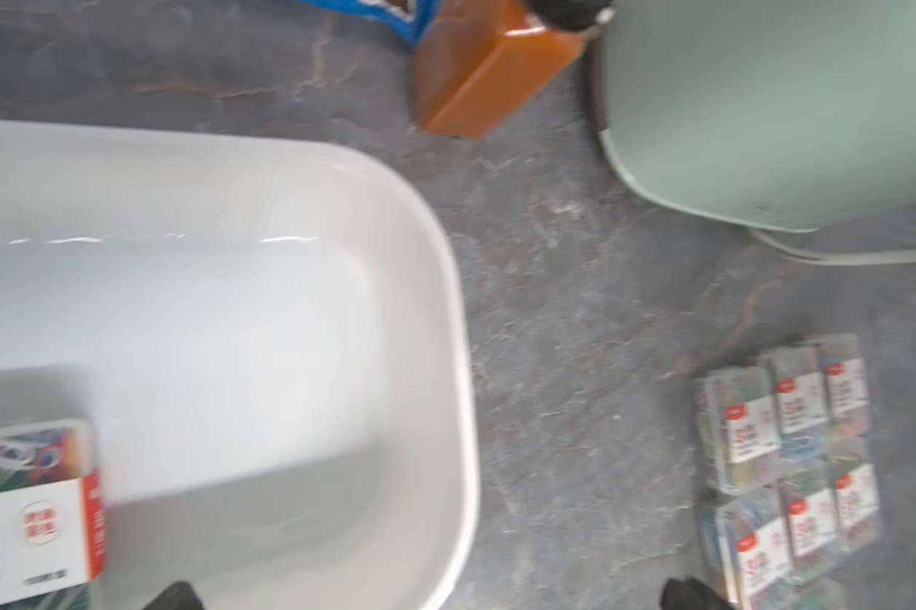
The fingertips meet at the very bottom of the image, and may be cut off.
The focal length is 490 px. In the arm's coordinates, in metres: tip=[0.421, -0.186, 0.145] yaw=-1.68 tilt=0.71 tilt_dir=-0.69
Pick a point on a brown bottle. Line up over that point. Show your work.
Brown bottle: pixel (494, 57)
Going straight down, the gripper lands at: (304, 479)
Error right in the picture ~ 0.055 m
Error up in the picture ~ 0.158 m
Picture right, in the arm's axes = (cos(yaw), sin(yaw)) = (cos(-1.68), sin(-1.68)) = (-0.109, -0.994)
Picture up, in the arm's axes = (-sin(yaw), cos(yaw)) = (0.994, -0.109)
Move = error right * picture right + error up * picture up = 0.055 * (-0.109, -0.994) + 0.158 * (0.994, -0.109) = (0.151, -0.072) m
Goal = tip + move = (0.421, -0.186) + (0.151, -0.072) = (0.572, -0.258) m
Distance to move = sqrt(0.151**2 + (-0.072)**2) = 0.167 m
Lined up to begin with (within 0.02 m)? 0.167 >= 0.02, so no
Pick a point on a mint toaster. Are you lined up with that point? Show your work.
Mint toaster: pixel (834, 74)
Going straight down, the gripper lands at: (304, 479)
Error right in the picture ~ 0.181 m
Error up in the picture ~ 0.154 m
Picture right, in the arm's axes = (cos(yaw), sin(yaw)) = (cos(-1.68), sin(-1.68)) = (-0.109, -0.994)
Picture up, in the arm's axes = (-sin(yaw), cos(yaw)) = (0.994, -0.109)
Move = error right * picture right + error up * picture up = 0.181 * (-0.109, -0.994) + 0.154 * (0.994, -0.109) = (0.133, -0.197) m
Goal = tip + move = (0.421, -0.186) + (0.133, -0.197) = (0.554, -0.383) m
Distance to move = sqrt(0.133**2 + (-0.197)**2) = 0.238 m
Lined up (within 0.02 m)? 0.238 >= 0.02, so no
